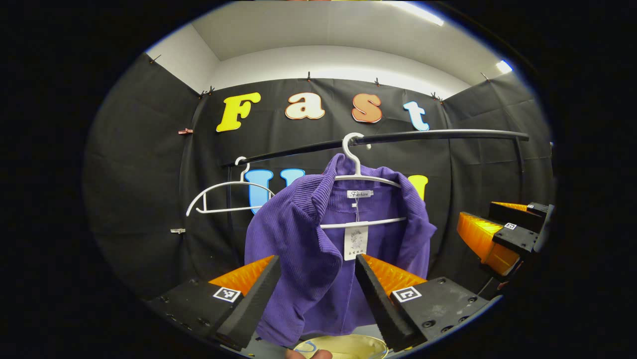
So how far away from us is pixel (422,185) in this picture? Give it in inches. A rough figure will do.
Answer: 30 in
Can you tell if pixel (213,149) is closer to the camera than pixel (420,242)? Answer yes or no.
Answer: no
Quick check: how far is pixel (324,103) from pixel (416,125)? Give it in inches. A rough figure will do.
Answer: 24 in
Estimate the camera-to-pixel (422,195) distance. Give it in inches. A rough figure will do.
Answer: 30 in
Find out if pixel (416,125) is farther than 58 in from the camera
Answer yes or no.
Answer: no
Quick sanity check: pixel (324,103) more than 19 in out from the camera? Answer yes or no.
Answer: yes
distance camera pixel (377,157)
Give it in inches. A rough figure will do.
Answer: 31 in
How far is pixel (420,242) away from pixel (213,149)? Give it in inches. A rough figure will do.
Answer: 43 in
